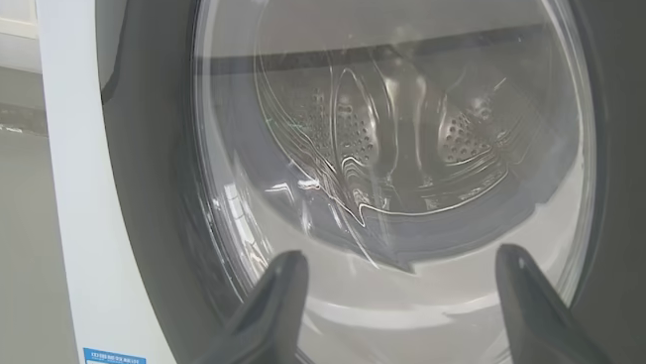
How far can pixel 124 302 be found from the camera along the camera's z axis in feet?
1.754

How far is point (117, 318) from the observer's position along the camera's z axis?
0.546 meters

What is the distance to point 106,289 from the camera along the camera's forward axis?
0.532m

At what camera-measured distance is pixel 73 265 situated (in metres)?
0.526

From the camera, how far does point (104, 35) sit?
38.0cm

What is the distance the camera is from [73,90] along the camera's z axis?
448 millimetres

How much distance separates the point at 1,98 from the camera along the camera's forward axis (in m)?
1.399

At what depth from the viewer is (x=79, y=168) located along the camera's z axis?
1.567ft
